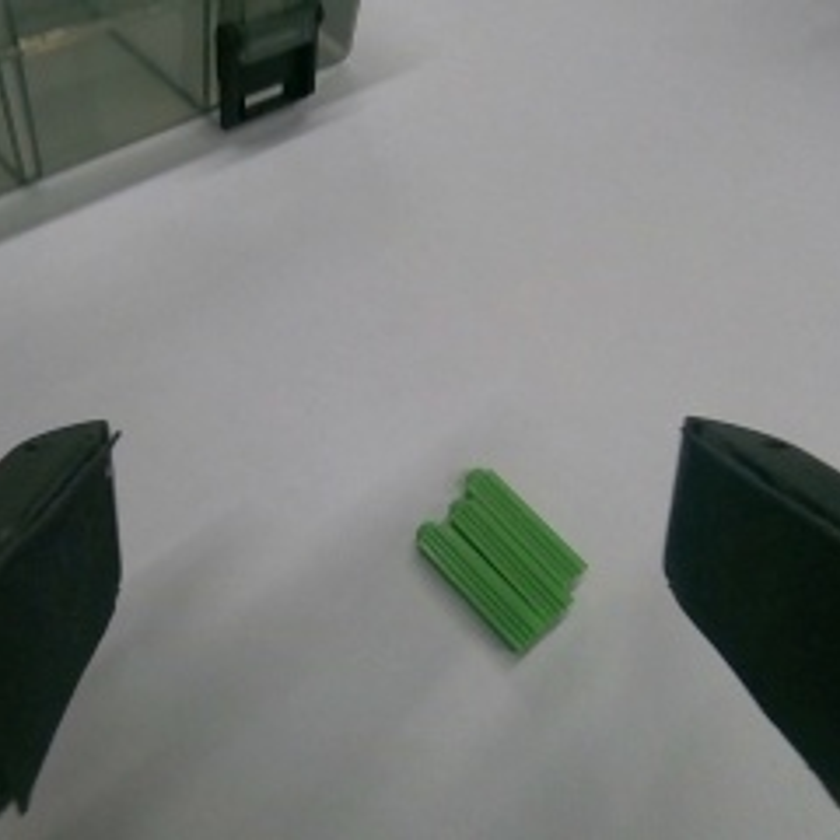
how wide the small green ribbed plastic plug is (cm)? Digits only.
2.5
